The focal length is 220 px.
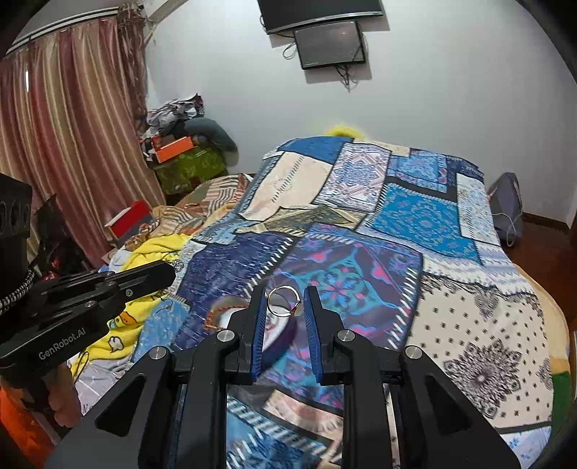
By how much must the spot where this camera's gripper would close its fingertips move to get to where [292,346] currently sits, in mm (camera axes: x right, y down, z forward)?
(11, 87, 106)

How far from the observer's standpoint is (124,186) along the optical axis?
146.1 centimetres

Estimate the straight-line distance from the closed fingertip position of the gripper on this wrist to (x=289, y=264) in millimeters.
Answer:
194

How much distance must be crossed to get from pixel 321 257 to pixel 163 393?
0.928ft

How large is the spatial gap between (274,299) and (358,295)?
0.336 feet

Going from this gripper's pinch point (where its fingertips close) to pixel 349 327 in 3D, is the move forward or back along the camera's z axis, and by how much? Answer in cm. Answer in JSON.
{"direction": "forward", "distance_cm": 10.9}

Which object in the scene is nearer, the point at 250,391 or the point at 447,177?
the point at 250,391

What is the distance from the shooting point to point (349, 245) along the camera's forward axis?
328 millimetres

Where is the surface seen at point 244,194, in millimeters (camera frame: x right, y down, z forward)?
(-111, -131, 655)

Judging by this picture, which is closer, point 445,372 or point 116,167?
point 445,372

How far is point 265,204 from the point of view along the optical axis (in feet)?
1.960

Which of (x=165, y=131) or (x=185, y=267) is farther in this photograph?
(x=165, y=131)

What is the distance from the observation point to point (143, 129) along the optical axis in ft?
5.339

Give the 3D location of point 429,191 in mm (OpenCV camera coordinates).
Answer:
(416, -134, 516)

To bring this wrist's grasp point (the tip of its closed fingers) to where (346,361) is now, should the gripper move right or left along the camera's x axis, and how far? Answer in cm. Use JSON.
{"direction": "right", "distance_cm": 2.3}

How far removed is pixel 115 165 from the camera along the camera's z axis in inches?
54.27

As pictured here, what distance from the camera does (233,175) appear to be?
1102mm

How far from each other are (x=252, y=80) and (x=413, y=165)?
1.293 meters

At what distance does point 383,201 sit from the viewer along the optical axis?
1.746 feet

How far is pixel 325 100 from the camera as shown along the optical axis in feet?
3.935

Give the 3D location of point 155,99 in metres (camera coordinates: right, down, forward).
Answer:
(-1.279, -1.416, 1.659)

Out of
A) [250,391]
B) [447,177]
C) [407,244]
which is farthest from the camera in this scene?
[447,177]

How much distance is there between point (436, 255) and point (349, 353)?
0.350 meters

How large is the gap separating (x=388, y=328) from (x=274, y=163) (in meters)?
0.596

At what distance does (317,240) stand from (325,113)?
4.053 feet

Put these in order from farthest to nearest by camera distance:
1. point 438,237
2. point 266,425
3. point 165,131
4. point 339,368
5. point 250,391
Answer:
point 165,131, point 438,237, point 250,391, point 266,425, point 339,368

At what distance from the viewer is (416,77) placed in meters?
0.842
